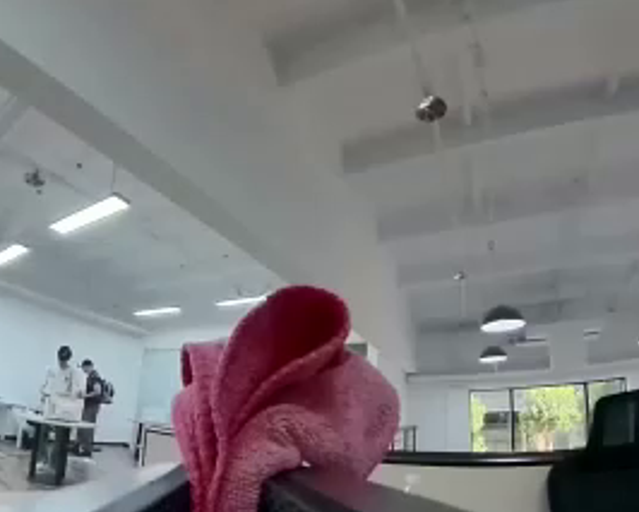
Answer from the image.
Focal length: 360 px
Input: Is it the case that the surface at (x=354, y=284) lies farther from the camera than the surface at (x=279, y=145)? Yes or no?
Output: Yes.
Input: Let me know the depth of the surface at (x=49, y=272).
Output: 4.94 m.
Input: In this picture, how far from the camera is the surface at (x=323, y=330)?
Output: 0.11 m.
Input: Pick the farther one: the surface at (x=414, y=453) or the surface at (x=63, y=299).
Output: The surface at (x=63, y=299).
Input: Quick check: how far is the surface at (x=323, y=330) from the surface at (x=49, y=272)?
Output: 6.56 m.
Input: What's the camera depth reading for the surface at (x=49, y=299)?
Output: 4.92 m.
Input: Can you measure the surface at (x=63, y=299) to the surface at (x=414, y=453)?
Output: 6.13 m.
